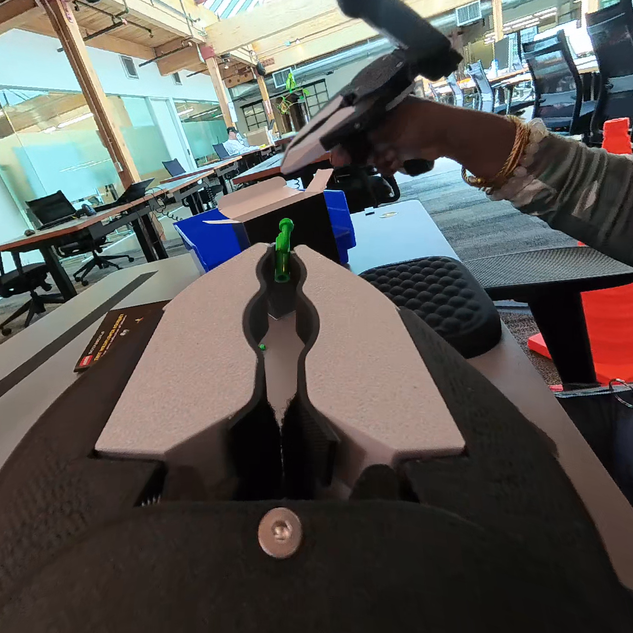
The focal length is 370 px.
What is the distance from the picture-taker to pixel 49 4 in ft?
11.479

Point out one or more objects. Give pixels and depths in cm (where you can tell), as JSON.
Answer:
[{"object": "orange cone", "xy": [618, 318], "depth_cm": 113.6}, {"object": "dark booklet", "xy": [116, 335]}]

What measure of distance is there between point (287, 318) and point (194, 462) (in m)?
0.366

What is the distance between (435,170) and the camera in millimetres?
4201

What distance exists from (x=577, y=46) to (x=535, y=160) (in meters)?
3.797

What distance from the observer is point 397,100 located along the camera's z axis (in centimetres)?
31.8

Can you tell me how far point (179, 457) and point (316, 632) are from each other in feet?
0.104

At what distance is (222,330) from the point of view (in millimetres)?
88

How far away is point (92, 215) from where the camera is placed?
2421mm

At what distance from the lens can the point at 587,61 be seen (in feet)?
8.926

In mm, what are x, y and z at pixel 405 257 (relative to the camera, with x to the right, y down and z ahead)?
(117, -84, 504)

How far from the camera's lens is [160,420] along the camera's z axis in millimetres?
69

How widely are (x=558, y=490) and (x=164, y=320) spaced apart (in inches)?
3.27

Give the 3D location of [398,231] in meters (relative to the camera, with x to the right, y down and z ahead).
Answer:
(0.130, -0.143, 0.604)

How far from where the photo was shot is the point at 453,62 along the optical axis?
0.320 metres
